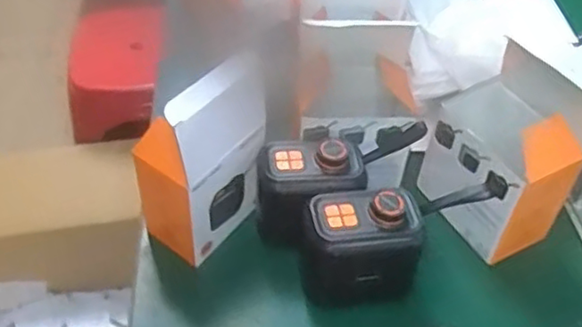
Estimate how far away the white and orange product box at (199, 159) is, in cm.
52.6
